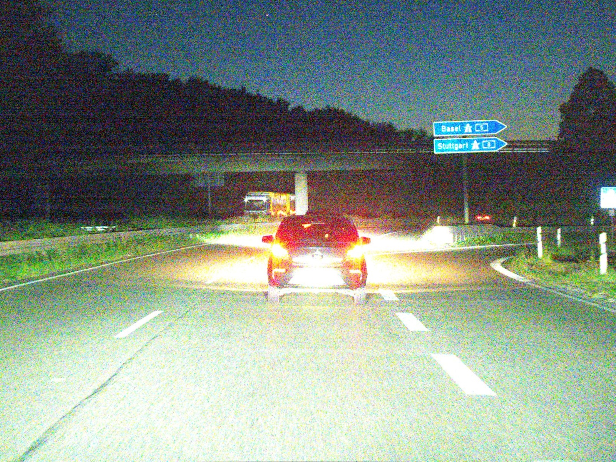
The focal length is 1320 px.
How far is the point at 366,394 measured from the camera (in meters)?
11.2

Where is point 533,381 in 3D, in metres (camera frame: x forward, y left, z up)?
(12.22, -2.08, -1.38)

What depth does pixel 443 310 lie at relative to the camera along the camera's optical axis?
68.4 feet

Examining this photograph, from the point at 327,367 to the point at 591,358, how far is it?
302cm

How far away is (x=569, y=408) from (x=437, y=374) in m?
2.25

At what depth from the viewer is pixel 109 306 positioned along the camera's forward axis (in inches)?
798

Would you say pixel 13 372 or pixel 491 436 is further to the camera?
pixel 13 372

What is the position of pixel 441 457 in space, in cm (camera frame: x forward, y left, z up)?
(833, -84, -142)

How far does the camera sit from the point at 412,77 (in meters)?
67.9

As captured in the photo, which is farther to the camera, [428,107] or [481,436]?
[428,107]

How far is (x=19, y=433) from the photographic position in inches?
350

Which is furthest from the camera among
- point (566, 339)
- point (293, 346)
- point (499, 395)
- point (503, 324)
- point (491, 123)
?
point (491, 123)

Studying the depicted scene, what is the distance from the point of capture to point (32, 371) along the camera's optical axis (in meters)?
12.3

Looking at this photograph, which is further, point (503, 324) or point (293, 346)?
point (503, 324)

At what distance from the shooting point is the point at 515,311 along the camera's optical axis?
68.2 feet

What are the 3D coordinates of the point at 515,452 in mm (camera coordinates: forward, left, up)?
(8508, -1338, -1418)

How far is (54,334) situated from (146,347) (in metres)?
1.74

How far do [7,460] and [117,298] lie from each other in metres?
14.4

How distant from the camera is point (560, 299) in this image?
23.9 meters

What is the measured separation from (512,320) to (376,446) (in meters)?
10.8

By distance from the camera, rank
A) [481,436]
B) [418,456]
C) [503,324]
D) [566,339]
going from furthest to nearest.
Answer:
[503,324]
[566,339]
[481,436]
[418,456]

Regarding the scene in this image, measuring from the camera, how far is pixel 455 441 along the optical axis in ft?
29.4

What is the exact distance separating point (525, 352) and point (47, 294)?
36.7 feet
